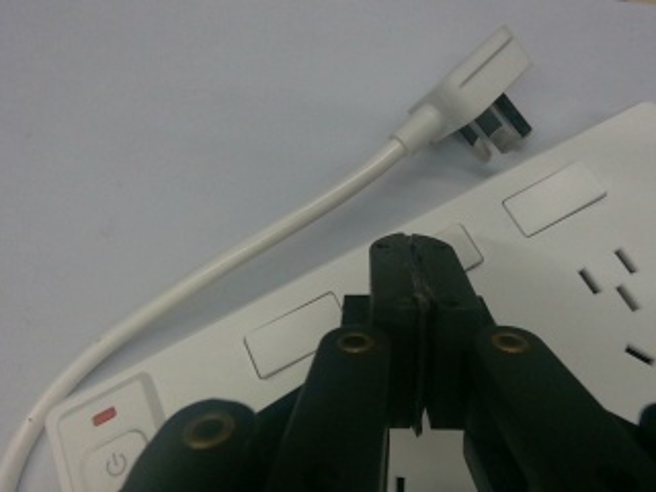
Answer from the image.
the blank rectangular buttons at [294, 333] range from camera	13.0 centimetres
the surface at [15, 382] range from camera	16.9 centimetres
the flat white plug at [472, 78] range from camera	13.6 centimetres
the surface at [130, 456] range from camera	12.7 centimetres
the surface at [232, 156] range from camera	18.4 centimetres
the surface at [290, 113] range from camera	18.7 centimetres
